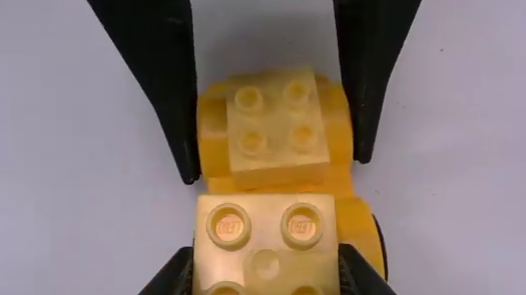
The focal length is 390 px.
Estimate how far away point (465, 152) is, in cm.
16.7
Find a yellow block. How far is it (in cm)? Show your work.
Position in the image: (266, 294)
Edge pixels: (193, 277), (338, 277)
Apparent span = 338 - 193 = 145 px
True span ≈ 3.1 cm
Distance from the camera = focal length * true span / apparent span = 390 * 3.1 / 145 = 8.3 cm
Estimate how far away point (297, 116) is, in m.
0.130
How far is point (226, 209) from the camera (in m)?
0.088
